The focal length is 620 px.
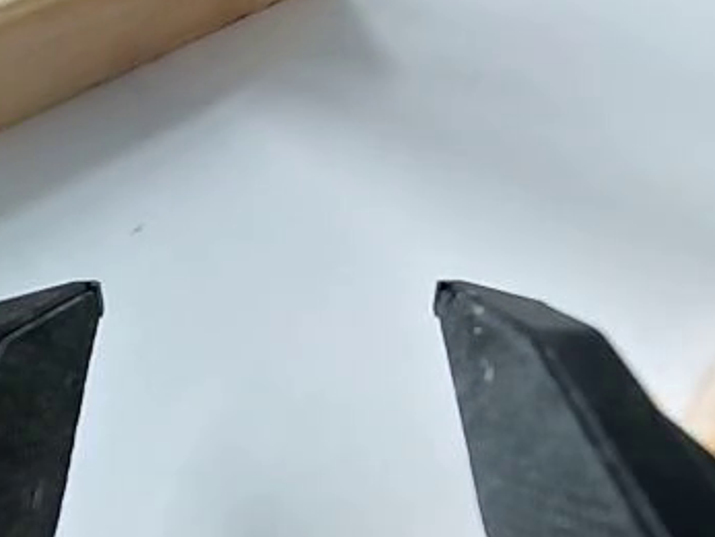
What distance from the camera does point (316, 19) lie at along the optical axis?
180 millimetres

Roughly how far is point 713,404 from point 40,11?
0.165 m

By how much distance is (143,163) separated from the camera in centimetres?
13.6

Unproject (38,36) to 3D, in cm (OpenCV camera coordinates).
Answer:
(-6.5, -4.7, 12.1)

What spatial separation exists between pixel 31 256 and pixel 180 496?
0.179 ft

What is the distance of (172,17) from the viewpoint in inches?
5.81

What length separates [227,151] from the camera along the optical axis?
14.6cm

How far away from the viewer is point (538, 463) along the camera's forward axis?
7.0cm

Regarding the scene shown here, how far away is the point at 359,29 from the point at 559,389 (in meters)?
0.146

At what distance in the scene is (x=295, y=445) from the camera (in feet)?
0.381

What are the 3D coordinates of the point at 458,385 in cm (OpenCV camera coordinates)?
(1.5, 1.7, 9.5)

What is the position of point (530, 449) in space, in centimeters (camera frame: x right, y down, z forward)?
(1.9, 2.0, 7.1)

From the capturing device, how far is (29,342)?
0.071m

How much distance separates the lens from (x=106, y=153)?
134mm

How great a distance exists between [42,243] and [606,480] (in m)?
0.106

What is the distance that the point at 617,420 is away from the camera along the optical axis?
63 mm

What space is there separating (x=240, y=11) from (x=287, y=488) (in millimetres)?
124
